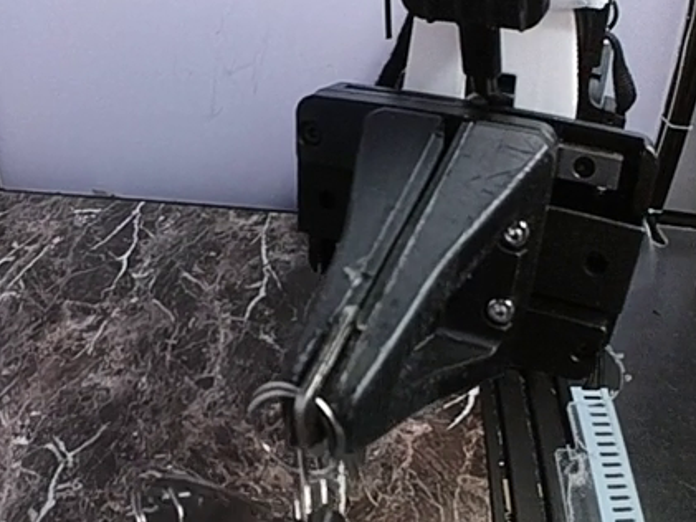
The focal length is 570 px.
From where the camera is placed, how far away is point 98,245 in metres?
0.627

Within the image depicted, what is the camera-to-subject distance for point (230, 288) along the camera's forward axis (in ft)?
1.910

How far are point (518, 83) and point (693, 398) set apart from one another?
0.481 meters

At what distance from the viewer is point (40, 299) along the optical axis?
0.539 m

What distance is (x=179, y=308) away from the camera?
553 millimetres

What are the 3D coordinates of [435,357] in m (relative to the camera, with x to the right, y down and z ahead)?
(0.020, 0.022, 0.129)

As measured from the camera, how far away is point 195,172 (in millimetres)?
774

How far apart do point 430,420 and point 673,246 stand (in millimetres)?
476

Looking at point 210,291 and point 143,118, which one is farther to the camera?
point 143,118

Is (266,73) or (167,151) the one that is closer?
(266,73)

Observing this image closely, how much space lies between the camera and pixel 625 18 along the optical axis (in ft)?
1.954

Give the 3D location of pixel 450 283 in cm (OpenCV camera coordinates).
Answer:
(1.9, 0.4, 10.6)

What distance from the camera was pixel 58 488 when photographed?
1.212 ft

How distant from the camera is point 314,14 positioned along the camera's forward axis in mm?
634

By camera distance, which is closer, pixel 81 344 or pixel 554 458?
pixel 554 458

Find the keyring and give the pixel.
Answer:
(316,420)

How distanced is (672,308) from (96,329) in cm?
63.0

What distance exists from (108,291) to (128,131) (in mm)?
288
